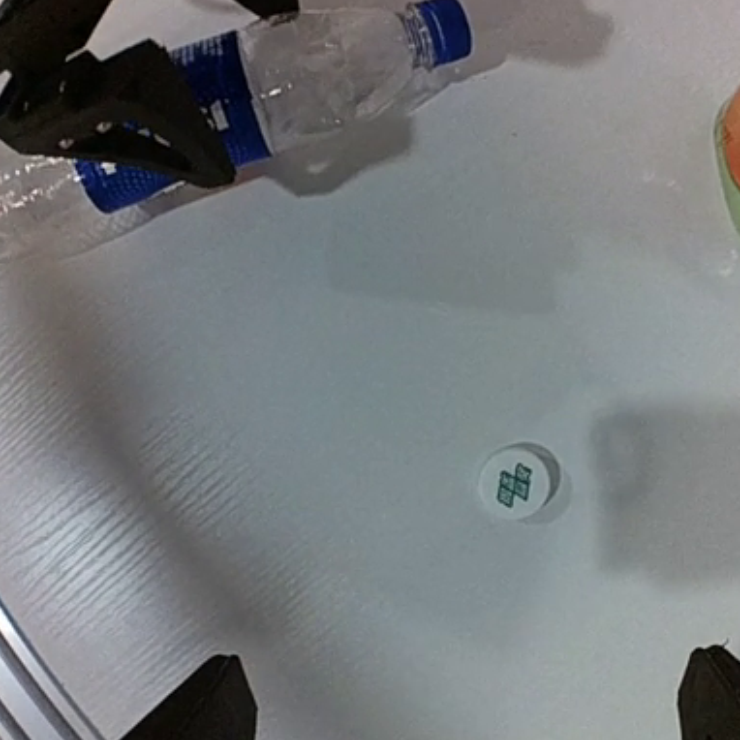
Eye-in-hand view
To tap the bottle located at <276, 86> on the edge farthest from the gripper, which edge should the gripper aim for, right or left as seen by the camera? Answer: Left.
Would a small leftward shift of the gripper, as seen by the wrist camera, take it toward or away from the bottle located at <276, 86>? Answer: Toward.
